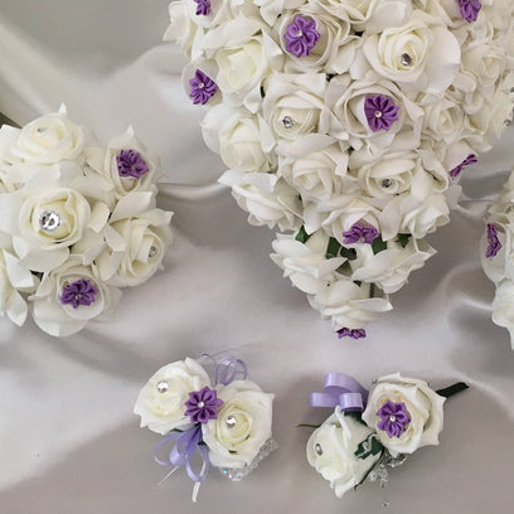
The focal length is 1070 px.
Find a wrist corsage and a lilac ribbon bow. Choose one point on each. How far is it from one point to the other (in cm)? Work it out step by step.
Wrist corsage: at (373, 427), depth ≈ 73.8 cm
Lilac ribbon bow: at (340, 393), depth ≈ 76.2 cm
Gap in the image plane ≈ 2.9 cm
Depth gap = 76.2 - 73.8 = 2.4 cm
Distance = √(gap in the image plane² + depth gap²) = √(2.9² + 2.4²) = 3.8 cm
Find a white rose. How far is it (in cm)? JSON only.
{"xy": [42, 140], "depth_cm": 74.5}
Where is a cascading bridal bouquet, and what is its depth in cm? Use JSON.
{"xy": [350, 53], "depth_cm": 63.8}
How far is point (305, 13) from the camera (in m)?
0.632
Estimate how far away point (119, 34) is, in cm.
90.8
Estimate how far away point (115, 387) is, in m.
0.796
